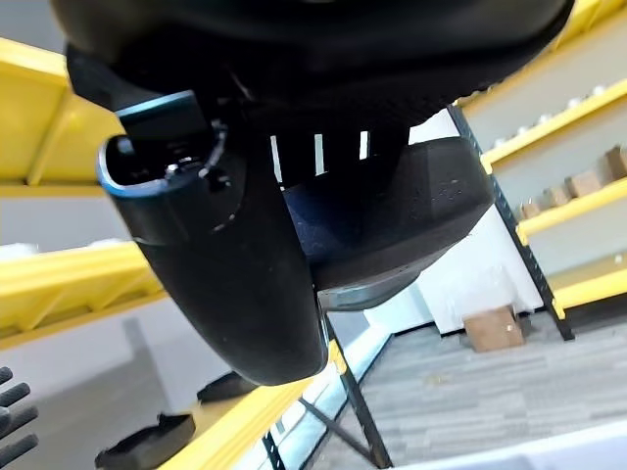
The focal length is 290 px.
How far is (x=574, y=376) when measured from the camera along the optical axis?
1195mm

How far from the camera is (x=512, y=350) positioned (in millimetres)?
1571

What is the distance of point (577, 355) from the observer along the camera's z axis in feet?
4.274

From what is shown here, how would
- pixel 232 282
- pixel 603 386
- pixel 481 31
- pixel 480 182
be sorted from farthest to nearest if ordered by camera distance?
pixel 603 386 → pixel 480 182 → pixel 232 282 → pixel 481 31

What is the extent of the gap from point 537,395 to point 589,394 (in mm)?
180

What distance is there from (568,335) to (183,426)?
166.2cm

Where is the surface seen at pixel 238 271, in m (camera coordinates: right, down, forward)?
(-0.016, 0.006, 0.064)

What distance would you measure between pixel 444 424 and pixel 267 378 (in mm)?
1546

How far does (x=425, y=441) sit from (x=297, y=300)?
1532mm

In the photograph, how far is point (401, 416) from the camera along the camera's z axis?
4.871 feet

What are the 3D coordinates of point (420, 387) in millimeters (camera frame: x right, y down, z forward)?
(606, 803, 1647)

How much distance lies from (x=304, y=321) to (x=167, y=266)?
0.037 m

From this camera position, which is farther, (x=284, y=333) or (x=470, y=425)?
(x=470, y=425)

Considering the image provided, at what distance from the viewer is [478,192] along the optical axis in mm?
85

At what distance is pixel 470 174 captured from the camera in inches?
3.52

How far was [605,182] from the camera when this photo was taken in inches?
51.27

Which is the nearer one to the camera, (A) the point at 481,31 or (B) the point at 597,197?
(A) the point at 481,31

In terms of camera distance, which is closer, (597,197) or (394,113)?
(394,113)

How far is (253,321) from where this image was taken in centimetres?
7.4

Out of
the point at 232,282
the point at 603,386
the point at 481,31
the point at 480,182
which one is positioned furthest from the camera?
the point at 603,386

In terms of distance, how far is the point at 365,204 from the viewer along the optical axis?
0.082 m

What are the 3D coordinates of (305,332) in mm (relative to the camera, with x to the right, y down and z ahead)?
(-2, 25, 83)

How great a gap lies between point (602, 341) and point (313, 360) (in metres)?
1.830
